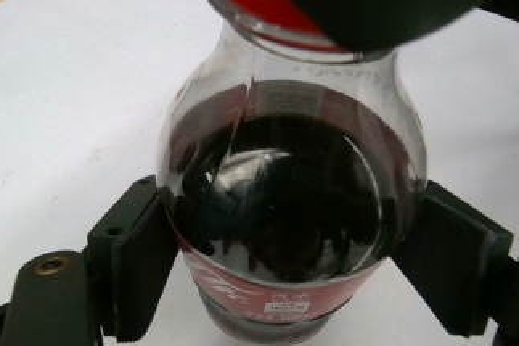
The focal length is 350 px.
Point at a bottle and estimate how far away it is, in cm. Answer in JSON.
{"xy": [291, 156], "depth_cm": 6.6}
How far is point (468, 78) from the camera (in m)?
0.32
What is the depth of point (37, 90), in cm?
27.9
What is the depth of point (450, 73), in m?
0.32
